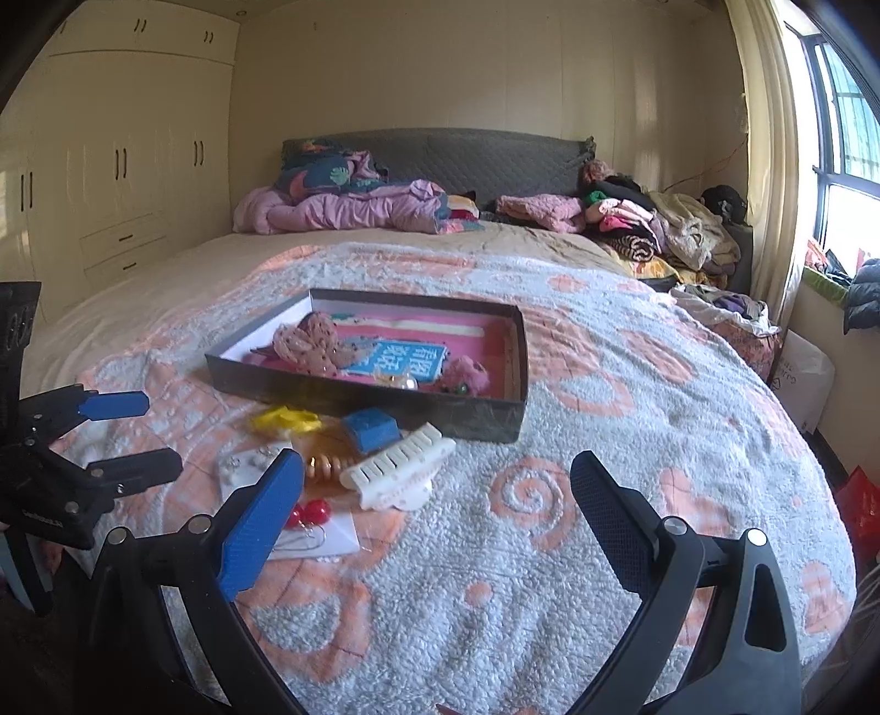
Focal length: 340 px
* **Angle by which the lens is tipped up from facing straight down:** 60°
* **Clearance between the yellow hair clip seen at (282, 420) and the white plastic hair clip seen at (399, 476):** 0.052 m
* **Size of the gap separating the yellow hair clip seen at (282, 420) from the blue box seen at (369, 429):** 0.019 m
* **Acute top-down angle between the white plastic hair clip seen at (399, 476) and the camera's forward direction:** 51°
